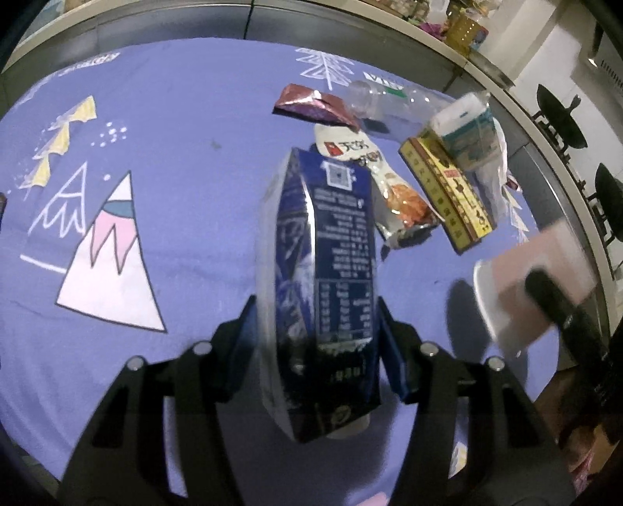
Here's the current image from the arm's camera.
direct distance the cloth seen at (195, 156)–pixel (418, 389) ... 19 centimeters
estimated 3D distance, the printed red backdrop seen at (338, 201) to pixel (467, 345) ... Not in the image
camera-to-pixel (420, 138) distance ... 22 centimeters
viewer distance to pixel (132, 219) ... 12 centimeters
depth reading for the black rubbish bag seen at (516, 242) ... Not in the image
